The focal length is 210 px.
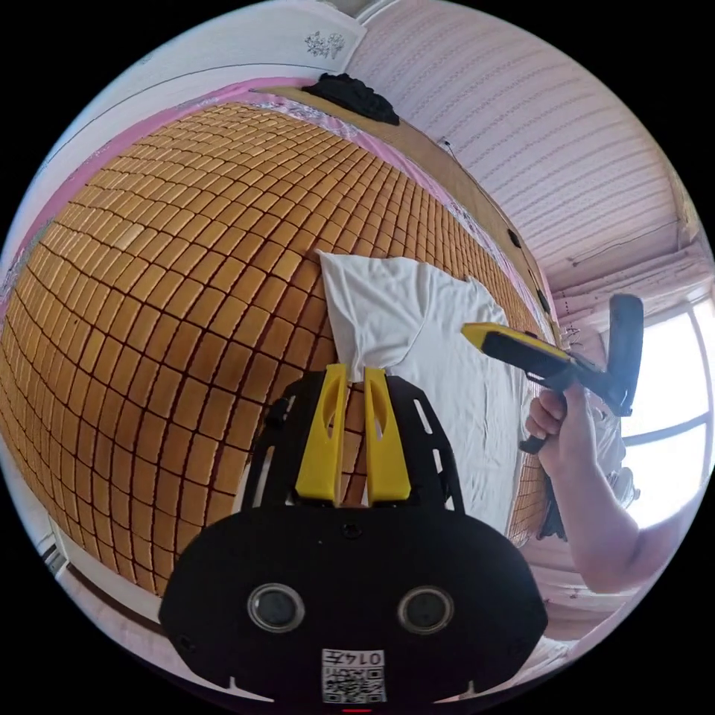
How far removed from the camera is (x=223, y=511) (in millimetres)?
131

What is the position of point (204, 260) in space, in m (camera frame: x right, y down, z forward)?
(-0.159, -0.106, 0.161)

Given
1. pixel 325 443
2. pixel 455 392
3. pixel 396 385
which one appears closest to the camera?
pixel 325 443

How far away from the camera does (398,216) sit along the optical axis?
0.33m

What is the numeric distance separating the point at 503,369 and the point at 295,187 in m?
0.54

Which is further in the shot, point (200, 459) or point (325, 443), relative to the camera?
point (200, 459)

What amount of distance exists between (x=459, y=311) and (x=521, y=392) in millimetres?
311

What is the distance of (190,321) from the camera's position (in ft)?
0.48

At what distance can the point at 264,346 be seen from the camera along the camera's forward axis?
0.592 ft

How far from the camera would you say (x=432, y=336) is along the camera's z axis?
0.30 metres

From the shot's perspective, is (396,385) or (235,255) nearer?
(396,385)

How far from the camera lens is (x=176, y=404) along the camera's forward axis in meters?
0.13

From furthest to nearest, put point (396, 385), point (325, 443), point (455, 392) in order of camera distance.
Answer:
point (455, 392) → point (396, 385) → point (325, 443)

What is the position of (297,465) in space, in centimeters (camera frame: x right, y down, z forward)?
(-2.2, 3.5, 6.6)

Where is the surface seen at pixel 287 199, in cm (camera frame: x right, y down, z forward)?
(-10.1, -22.5, 22.3)

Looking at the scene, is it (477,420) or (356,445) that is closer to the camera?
(356,445)

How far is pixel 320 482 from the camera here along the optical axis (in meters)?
0.06

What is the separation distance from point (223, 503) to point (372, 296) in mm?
269

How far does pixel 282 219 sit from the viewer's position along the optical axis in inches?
8.45

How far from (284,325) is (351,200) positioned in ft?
0.83

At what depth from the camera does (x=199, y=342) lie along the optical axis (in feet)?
0.49

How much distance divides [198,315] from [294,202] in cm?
20.0

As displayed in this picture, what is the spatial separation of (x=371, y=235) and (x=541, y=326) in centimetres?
98.5
